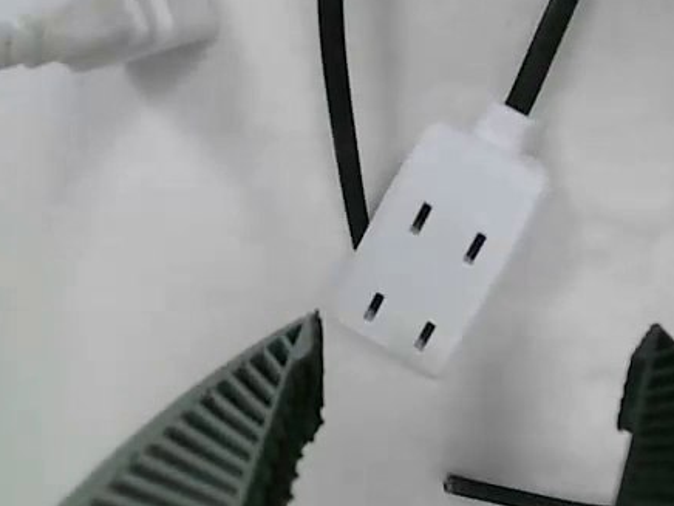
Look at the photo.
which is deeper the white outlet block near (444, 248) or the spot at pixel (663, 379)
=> Of the white outlet block near (444, 248) and the spot at pixel (663, 379), the one farther from the camera is the white outlet block near (444, 248).
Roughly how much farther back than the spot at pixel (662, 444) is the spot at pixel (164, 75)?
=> Relative to the camera, the spot at pixel (164, 75) is deeper than the spot at pixel (662, 444) by 5.3cm.
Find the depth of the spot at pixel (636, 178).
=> Along the camera's viewing axis, the spot at pixel (636, 178) is 13.2cm out.
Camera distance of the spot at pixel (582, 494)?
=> The depth of the spot at pixel (582, 494) is 16.6cm.
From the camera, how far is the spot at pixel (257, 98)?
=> The distance between the lens and the spot at pixel (257, 98) is 14.8cm.
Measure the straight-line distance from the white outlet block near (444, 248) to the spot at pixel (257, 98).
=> The vector from the white outlet block near (444, 248) to the spot at pixel (257, 98) has a length of 5.1cm.
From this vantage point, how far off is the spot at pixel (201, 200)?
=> The spot at pixel (201, 200) is at a depth of 16.0cm.
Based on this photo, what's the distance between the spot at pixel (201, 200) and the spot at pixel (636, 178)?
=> Going straight from the spot at pixel (201, 200) to the spot at pixel (636, 178) covers 9.2cm.
